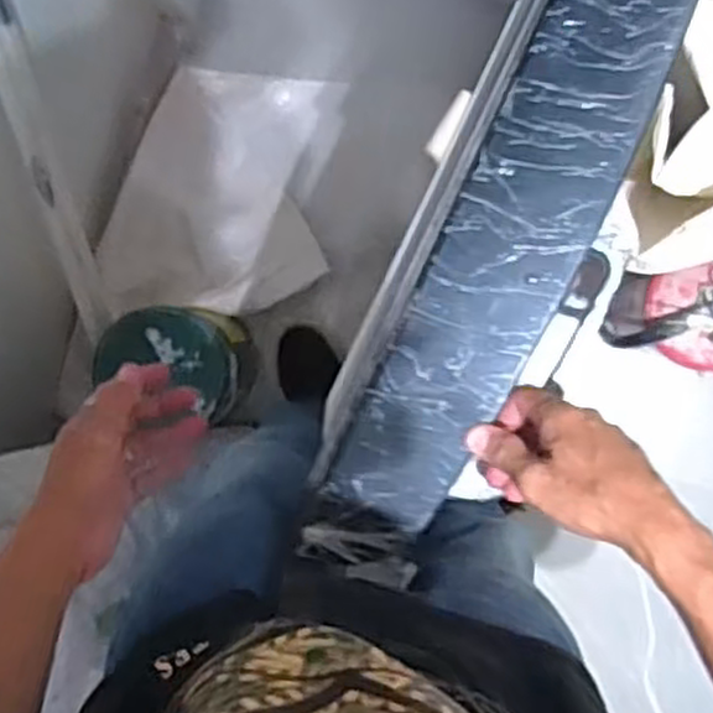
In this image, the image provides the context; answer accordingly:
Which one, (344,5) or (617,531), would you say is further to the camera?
(344,5)

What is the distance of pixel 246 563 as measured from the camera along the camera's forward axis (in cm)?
61.0

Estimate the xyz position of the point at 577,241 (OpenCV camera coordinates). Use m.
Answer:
(0.139, -0.072, 0.559)

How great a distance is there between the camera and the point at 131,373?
63.1cm

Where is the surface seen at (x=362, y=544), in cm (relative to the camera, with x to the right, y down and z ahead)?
(0.5, 11.6, 58.3)

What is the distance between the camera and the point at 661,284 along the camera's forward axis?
948mm

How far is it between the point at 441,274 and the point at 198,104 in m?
0.911

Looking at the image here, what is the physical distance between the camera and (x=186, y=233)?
55.36 inches

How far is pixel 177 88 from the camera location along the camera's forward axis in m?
1.373

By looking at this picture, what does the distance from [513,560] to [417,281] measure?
34.1cm

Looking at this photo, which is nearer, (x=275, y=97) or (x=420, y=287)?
(x=420, y=287)

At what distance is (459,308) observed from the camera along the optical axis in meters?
0.572

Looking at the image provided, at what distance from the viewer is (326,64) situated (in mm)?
1455

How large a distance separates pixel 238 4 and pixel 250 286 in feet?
1.548

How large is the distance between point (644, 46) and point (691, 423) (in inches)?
36.21

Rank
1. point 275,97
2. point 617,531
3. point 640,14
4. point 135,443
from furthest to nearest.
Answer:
point 275,97
point 135,443
point 640,14
point 617,531

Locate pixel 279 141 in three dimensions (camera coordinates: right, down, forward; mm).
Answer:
(-115, -324, 1375)

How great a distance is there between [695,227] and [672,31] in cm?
18.5

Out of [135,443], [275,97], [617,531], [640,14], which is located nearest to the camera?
[617,531]

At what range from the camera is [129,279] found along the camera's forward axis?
1.392m

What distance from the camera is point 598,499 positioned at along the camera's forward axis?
497mm

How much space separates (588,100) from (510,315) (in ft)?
0.474
